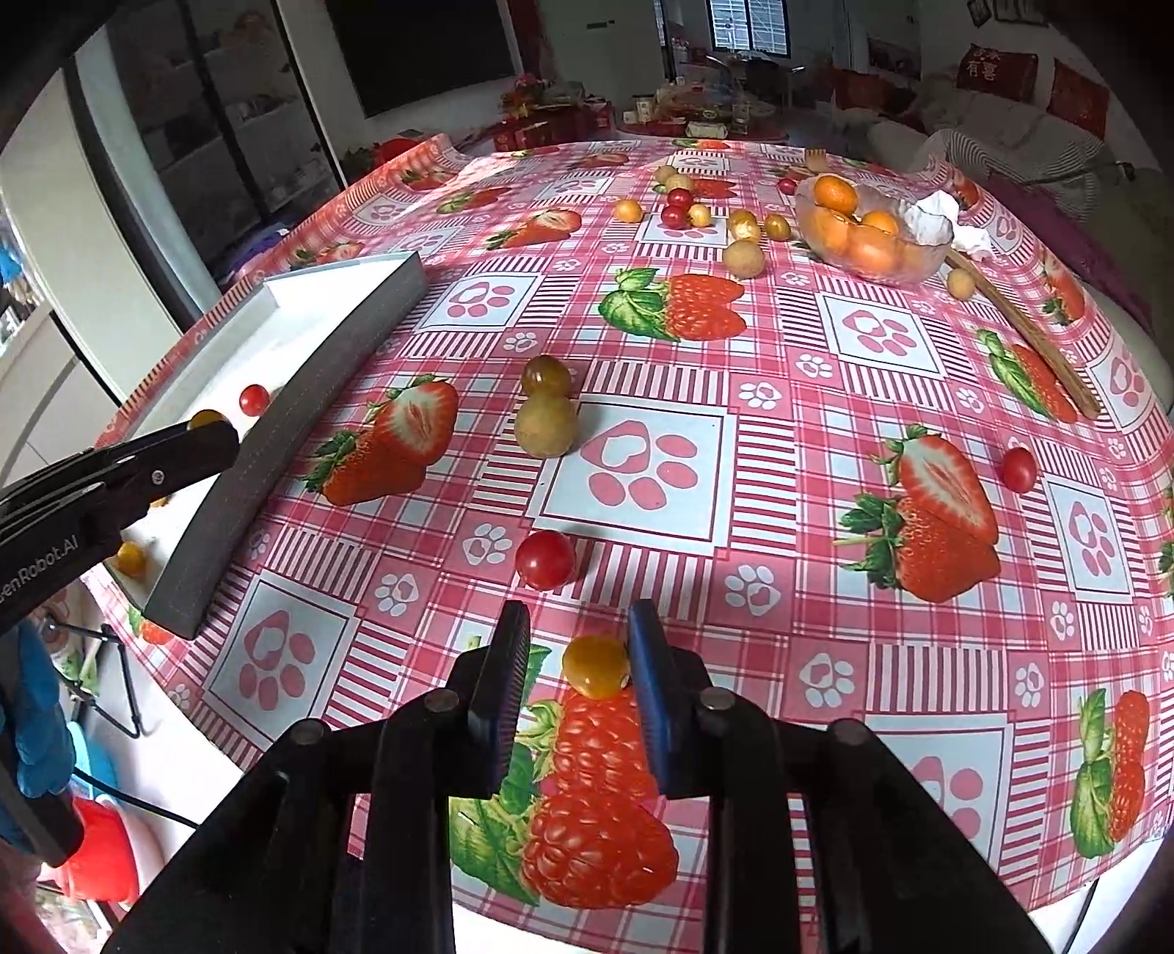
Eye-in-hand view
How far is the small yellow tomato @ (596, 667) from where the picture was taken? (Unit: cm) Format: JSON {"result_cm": 12.2}
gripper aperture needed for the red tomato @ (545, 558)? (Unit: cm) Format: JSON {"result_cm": 2.0}
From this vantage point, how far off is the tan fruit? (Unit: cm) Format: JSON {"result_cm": 17.1}
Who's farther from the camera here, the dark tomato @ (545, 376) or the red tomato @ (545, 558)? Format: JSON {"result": "dark tomato"}
